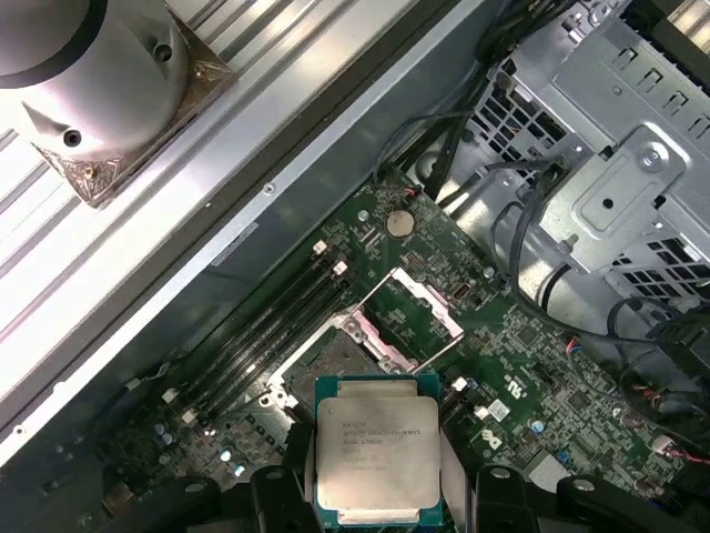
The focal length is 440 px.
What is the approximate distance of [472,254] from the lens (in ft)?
1.060

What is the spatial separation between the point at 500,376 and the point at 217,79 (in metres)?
0.314

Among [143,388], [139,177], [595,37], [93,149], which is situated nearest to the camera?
[595,37]

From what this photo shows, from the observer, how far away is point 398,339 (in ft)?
1.047

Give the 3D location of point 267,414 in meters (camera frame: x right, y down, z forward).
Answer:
(-0.061, 0.103, 0.316)

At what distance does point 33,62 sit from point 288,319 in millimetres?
220

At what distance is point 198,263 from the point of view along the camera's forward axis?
6.95 inches

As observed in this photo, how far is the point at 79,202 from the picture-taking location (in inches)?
14.05

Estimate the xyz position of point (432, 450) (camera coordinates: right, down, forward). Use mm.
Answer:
(28, 62, 152)

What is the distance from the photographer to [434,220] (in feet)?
1.068

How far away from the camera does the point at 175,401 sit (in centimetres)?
30.4

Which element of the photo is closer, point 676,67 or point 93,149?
point 676,67

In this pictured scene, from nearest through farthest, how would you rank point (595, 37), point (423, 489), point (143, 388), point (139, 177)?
point (423, 489) → point (595, 37) → point (143, 388) → point (139, 177)

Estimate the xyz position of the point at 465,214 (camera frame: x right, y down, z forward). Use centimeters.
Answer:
(8.7, -4.4, 33.9)

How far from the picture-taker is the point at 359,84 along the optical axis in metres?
0.180

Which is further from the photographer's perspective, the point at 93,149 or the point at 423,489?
the point at 93,149

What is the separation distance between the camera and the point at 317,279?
12.62 inches

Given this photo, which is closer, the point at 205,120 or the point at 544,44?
the point at 544,44

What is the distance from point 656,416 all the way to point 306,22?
40.4 cm

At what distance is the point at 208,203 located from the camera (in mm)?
176

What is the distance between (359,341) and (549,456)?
0.154 metres

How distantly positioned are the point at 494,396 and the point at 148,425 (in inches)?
9.89
